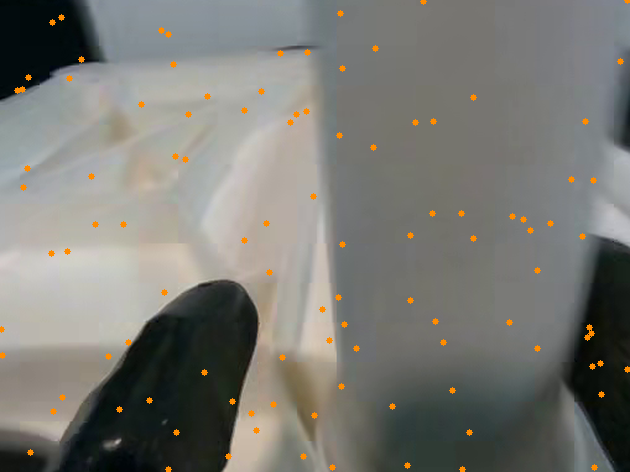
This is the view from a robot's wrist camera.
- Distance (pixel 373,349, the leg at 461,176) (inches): 1.1
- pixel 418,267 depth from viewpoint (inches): 2.4
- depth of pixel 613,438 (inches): 2.6
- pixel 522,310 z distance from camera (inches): 2.5
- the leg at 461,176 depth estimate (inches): 2.2
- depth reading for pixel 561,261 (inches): 2.4
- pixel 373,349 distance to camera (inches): 2.7
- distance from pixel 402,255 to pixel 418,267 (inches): 0.1
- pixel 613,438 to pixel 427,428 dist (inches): 1.0
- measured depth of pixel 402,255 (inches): 2.4
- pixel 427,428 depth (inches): 2.8
